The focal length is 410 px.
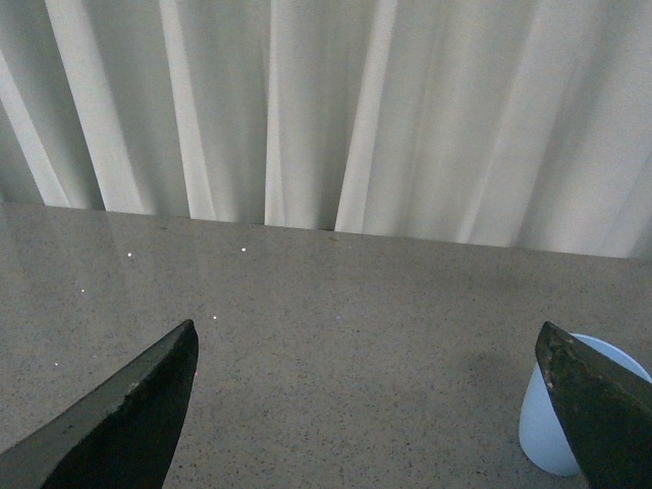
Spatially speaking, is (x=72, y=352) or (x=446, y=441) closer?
(x=446, y=441)

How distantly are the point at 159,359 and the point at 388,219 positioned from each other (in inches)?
23.43

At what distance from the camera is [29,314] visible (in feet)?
1.616

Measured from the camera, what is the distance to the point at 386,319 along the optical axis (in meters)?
0.501

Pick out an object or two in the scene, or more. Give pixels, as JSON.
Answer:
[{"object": "blue cup", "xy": [544, 430]}]

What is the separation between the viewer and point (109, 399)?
70 millimetres

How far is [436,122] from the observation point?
22.48 inches

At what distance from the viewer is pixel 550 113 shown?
530 mm

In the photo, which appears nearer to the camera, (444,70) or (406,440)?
(406,440)

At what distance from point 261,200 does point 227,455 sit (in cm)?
44.9

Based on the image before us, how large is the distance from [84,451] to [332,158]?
599mm

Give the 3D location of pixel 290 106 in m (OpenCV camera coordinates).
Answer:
(-0.047, -0.197, 0.556)

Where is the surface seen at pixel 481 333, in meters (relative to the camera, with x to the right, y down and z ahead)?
(0.186, 0.099, 0.483)

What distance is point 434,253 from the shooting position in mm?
633

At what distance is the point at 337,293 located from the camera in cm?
54.2

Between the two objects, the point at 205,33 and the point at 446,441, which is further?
the point at 205,33

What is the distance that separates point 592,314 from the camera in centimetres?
51.8

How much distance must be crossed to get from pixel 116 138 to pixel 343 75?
0.360 metres
